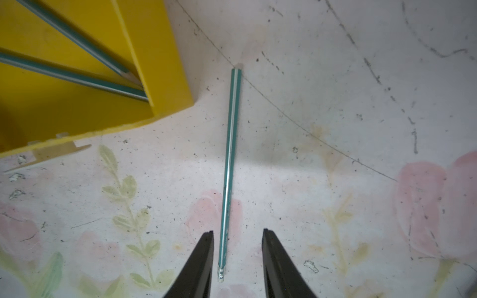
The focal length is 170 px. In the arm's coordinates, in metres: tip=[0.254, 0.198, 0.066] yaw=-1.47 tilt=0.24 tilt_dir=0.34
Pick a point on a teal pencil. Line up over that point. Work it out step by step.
Teal pencil: at (63, 28)
Going straight down, the gripper lands at: (240, 191)
Offset right in the image ~ -0.125 m
Offset up in the image ~ 0.118 m
Image right, in the arm's axes = (cos(yaw), sin(yaw)) = (cos(-1.47), sin(-1.47)) = (0.101, -0.995)
Image up, in the arm's axes = (-sin(yaw), cos(yaw)) = (0.995, 0.101)
Move = offset right * image right + offset up * image up = -0.125 * (0.101, -0.995) + 0.118 * (0.995, 0.101) = (0.105, 0.136) m
Target = tip + move = (0.254, 0.198) + (0.105, 0.136) = (0.359, 0.334) m
Length of the move = sqrt(0.105**2 + 0.136**2) = 0.172 m
Lined up already (within 0.02 m)? 0.172 >= 0.02, so no
